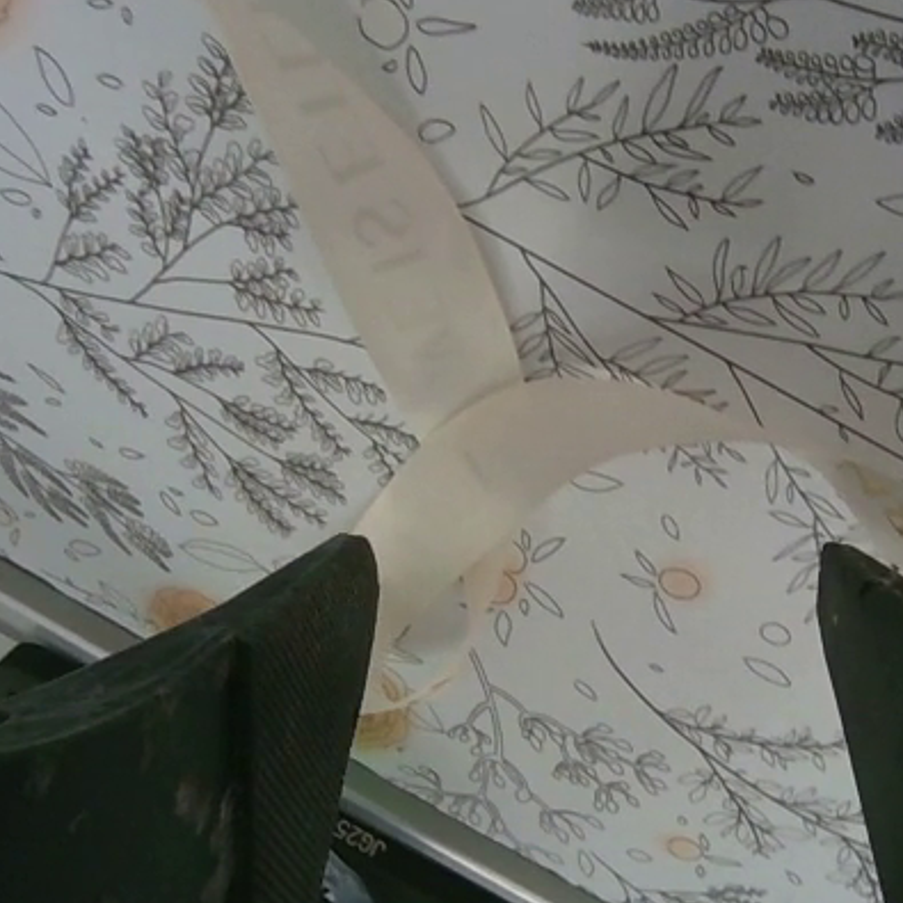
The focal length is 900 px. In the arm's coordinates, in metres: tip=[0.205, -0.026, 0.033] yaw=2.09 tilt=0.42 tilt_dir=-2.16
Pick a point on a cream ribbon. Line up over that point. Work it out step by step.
Cream ribbon: pixel (506, 442)
Spot straight below the gripper: (623, 473)
Offset right in the image ≈ -0.023 m
Offset up in the image ≈ 0.005 m
Image right, in the arm's axes = (cos(yaw), sin(yaw)) = (cos(2.09), sin(2.09)) = (-0.496, 0.868)
Image up, in the arm's axes = (-sin(yaw), cos(yaw)) = (-0.868, -0.496)
Move = offset right · image right + offset up · image up = -0.023 · (-0.496, 0.868) + 0.005 · (-0.868, -0.496) = (0.007, -0.022) m
Target = tip + move = (0.205, -0.026) + (0.007, -0.022) = (0.212, -0.048) m
Length of the move = √(0.007² + (-0.022)²) = 0.023 m
Lined up before the move (within 0.02 m)? 0.023 ≥ 0.02, so no
